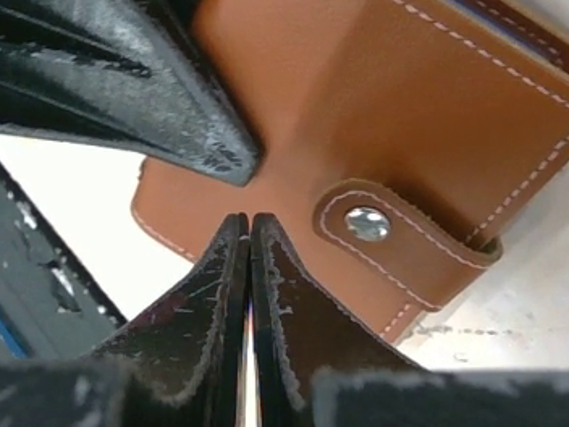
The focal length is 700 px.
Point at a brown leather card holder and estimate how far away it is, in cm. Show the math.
Location: (419, 110)
Endpoints: (207, 52), (528, 198)
Span in pixels = √((528 − 207)² + (198 − 52)²) = 353 px
Physical span ≈ 7.1 cm
Depth = focal length × physical span / span in pixels = 700 × 7.1 / 353 = 14.1 cm
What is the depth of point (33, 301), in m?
0.291
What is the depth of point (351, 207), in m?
0.141
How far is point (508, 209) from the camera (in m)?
0.132
